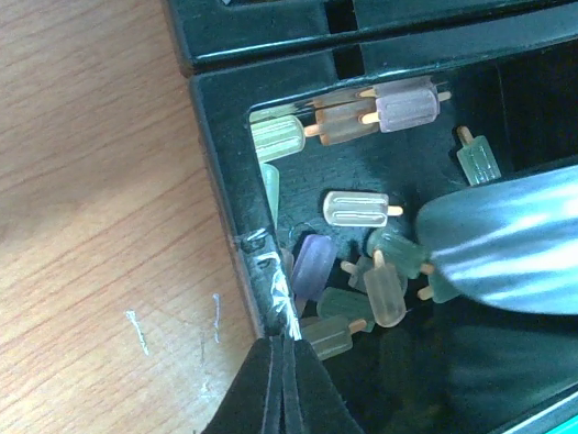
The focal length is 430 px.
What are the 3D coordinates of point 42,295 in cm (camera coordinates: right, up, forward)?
(-8.6, -2.7, 14.8)

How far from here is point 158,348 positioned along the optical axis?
0.537ft

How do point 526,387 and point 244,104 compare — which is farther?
point 526,387

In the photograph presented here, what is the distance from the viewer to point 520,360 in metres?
0.149

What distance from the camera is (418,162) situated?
0.190 m

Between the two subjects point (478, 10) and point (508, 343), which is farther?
point (508, 343)

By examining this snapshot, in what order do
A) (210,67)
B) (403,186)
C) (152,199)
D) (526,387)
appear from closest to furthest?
(210,67)
(526,387)
(152,199)
(403,186)

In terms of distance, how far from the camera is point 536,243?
0.477 feet

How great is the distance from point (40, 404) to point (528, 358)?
17.2cm

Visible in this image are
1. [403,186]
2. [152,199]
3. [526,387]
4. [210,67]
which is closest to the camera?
[210,67]

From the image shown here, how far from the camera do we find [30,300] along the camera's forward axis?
14.7 cm

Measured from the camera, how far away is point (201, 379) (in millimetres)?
171

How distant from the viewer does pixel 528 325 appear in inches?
6.55

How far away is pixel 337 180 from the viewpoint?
0.178 metres

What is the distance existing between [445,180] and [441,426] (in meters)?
0.107

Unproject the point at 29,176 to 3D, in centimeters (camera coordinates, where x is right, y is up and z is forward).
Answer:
(-8.8, 1.4, 14.2)

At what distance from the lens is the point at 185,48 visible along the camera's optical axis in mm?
83

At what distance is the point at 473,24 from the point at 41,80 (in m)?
0.132

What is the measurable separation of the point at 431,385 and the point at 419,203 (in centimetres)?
7.8

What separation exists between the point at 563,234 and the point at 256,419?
0.124 m

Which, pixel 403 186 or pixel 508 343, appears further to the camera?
pixel 403 186

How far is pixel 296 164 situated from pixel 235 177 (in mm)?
83

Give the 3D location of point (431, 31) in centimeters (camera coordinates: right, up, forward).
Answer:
(3.2, 4.2, 9.7)
